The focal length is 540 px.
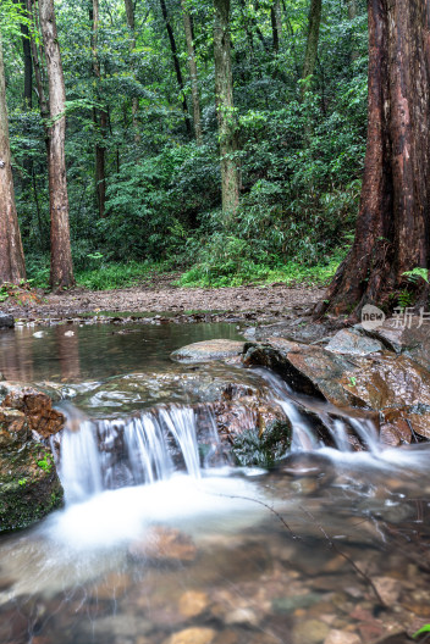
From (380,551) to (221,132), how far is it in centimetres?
1444

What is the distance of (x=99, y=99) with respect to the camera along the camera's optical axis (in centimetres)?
2005

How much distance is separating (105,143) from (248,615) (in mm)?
21070

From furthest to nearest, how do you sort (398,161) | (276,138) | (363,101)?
(276,138) → (363,101) → (398,161)

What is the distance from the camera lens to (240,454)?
462cm

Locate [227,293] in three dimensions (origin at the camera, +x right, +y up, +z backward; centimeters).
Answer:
(31, 68, -1286)

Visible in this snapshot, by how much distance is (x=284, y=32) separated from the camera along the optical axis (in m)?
22.9

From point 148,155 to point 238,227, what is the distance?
8.14 meters

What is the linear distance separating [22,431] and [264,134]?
16.3 metres

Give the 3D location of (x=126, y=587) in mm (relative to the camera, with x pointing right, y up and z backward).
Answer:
(-473, -1424, -2938)

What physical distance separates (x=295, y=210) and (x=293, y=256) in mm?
1686

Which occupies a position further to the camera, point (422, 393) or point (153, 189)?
point (153, 189)

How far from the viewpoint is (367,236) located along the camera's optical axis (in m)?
6.42

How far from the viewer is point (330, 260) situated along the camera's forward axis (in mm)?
14614

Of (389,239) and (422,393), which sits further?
(389,239)

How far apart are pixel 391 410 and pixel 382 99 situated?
3.66 m

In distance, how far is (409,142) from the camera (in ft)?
19.2

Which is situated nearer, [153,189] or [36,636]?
[36,636]

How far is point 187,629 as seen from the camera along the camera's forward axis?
2.53m

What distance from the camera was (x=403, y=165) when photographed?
5872mm

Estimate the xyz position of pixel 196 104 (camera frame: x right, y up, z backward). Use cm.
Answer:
(-70, 814, -2021)

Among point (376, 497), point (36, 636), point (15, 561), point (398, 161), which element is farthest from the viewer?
point (398, 161)

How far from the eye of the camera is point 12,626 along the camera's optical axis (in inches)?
102
